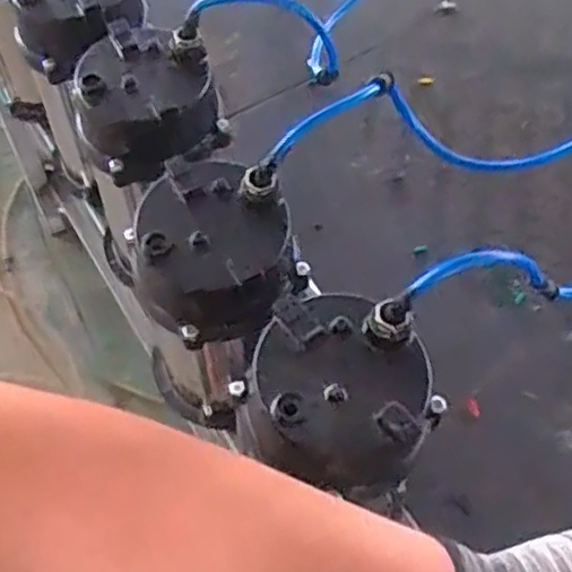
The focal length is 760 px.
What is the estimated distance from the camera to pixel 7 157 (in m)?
1.801

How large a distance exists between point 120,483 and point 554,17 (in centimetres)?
86.1

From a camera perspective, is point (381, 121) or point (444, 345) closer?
point (444, 345)

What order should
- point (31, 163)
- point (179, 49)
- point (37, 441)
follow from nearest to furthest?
point (37, 441) → point (179, 49) → point (31, 163)

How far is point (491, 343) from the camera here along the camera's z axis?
0.773 m

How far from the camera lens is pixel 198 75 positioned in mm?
609

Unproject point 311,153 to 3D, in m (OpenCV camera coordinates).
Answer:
(0.029, -0.155, 0.871)

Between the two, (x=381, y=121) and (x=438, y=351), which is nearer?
(x=438, y=351)

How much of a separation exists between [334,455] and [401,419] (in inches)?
1.84

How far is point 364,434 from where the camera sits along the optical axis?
18.59 inches

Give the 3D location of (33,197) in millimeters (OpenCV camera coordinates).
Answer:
(-567, -199, 1663)

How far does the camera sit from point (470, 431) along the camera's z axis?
2.447 ft

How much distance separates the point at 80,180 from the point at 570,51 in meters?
0.630

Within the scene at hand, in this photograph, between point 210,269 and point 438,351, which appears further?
point 438,351

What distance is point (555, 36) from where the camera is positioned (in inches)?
37.02

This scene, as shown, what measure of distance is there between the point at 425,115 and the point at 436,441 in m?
0.403

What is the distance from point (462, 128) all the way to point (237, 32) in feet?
1.089

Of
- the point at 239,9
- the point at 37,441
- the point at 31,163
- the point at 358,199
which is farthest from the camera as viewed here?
the point at 31,163

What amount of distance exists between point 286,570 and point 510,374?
1.554 ft

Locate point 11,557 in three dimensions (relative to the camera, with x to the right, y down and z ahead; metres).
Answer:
(-0.107, 0.106, 0.304)

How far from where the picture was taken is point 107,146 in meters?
0.608

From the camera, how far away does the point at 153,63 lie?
614 mm

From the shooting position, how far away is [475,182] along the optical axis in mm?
862
